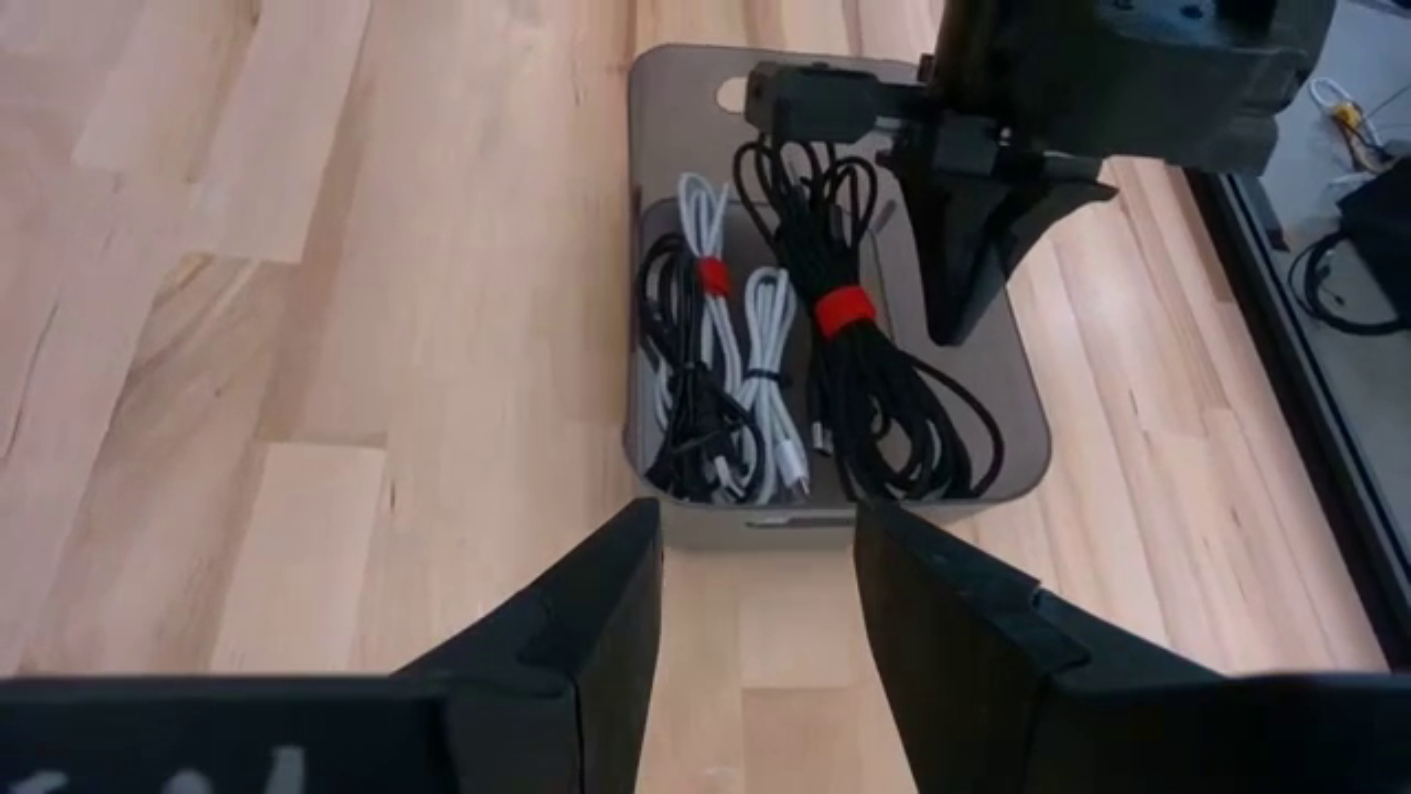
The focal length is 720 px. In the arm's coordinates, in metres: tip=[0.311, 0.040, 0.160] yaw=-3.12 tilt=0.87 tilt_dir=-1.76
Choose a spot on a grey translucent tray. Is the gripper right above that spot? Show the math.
Grey translucent tray: pixel (708, 528)
Going straight down, the gripper lands at: (614, 675)
Gap right in the image ~ 0.033 m
Gap up in the image ~ 0.056 m
Image right, in the arm's axes = (cos(yaw), sin(yaw)) = (cos(-3.12), sin(-3.12)) = (-1.000, -0.022)
Image up, in the arm's axes = (-sin(yaw), cos(yaw)) = (0.022, -1.000)
Move = gap right * image right + gap up * image up = 0.033 * (-1.000, -0.022) + 0.056 * (0.022, -1.000) = (-0.032, -0.057) m
Goal = tip + move = (0.311, 0.040) + (-0.032, -0.057) = (0.279, -0.017) m
Distance to move = sqrt((-0.032)**2 + (-0.057)**2) = 0.065 m
Lined up (within 0.02 m)? 0.065 >= 0.02, so no
